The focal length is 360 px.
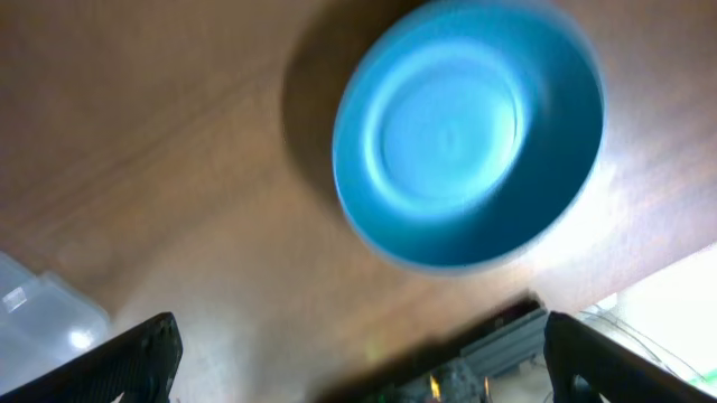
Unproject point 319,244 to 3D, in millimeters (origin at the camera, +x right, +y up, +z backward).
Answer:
(-32, -41, -335)

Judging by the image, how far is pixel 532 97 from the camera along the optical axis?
0.948 ft

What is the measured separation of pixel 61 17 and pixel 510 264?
0.421 metres

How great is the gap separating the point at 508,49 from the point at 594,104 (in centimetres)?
7.4

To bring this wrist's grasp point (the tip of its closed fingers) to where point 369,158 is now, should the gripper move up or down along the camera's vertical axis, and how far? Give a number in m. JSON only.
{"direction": "up", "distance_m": 0.069}

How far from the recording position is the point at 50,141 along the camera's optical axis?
272 mm

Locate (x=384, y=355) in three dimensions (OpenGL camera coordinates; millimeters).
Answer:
(33, -172, -401)

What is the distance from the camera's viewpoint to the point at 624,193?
35.0cm

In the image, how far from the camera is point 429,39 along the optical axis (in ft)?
0.863

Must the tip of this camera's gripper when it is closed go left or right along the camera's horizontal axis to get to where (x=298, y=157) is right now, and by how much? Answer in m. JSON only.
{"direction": "left", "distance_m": 0.046}

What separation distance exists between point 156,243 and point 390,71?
0.803 ft

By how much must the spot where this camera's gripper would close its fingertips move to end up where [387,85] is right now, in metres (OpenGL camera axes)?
(0.024, 0.122, -0.182)

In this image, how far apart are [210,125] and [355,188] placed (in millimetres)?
123

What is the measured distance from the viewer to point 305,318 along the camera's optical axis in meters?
0.368

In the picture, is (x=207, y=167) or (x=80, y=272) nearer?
(x=207, y=167)

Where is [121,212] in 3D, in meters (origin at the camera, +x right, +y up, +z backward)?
(-0.195, -0.010, -0.300)

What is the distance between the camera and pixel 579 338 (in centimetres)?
7.7

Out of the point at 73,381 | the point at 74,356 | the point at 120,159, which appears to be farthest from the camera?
the point at 74,356

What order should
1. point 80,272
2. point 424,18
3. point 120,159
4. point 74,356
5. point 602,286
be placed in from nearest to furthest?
1. point 424,18
2. point 120,159
3. point 80,272
4. point 74,356
5. point 602,286

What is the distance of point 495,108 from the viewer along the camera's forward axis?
29.5cm

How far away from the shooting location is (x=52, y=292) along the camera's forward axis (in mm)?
324

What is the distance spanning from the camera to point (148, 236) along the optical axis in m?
0.312

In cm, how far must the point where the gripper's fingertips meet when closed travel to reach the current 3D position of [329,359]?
33.2

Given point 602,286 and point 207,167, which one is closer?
point 207,167

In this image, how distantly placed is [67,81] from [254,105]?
13.0cm

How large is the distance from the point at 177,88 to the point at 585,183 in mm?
316

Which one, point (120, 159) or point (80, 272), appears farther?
point (80, 272)
